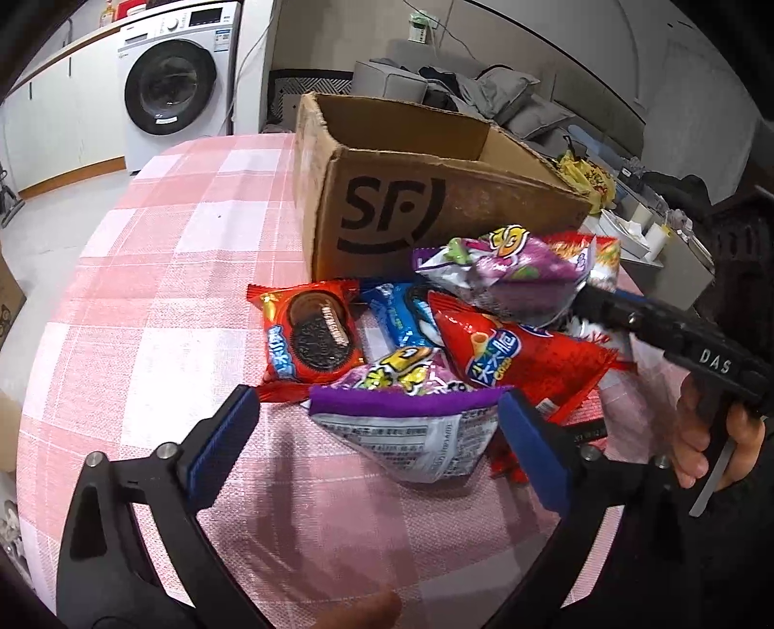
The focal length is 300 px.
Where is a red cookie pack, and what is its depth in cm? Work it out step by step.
Location: (313, 346)
Edge pixels: (266, 343), (357, 337)
Apparent span = √((357 − 266)² + (343 − 337)²) = 91 px
True span ≈ 6.4 cm
Depth = focal length × true span / apparent span = 300 × 6.4 / 91 = 21.1 cm
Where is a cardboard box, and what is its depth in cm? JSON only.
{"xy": [388, 177], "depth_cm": 18.3}
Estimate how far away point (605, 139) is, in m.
2.759
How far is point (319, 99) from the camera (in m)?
0.296
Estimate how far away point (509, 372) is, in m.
0.174
